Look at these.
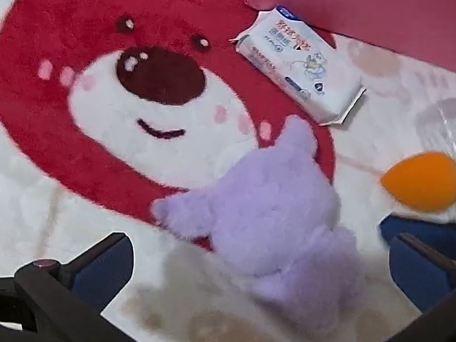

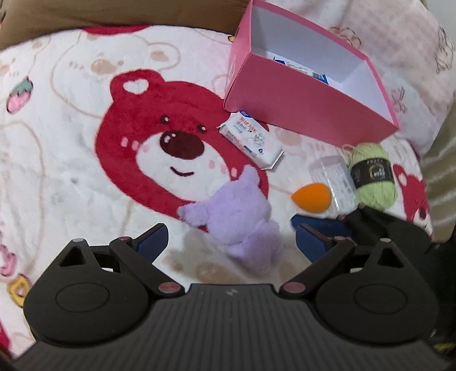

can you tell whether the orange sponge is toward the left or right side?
right
